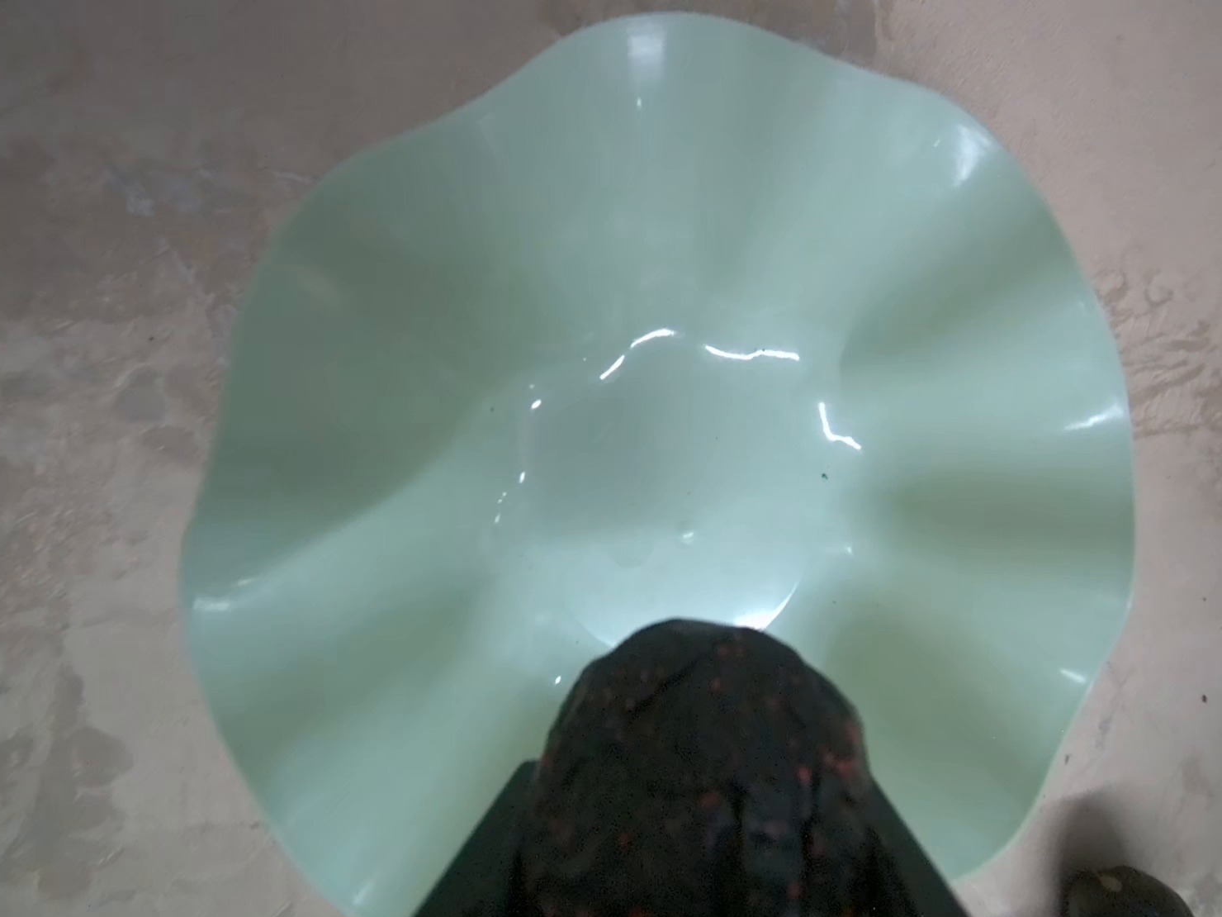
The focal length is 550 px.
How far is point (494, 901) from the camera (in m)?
0.063
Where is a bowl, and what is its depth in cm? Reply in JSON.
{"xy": [673, 342], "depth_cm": 17.8}
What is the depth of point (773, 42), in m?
0.112
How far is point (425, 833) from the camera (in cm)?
15.0
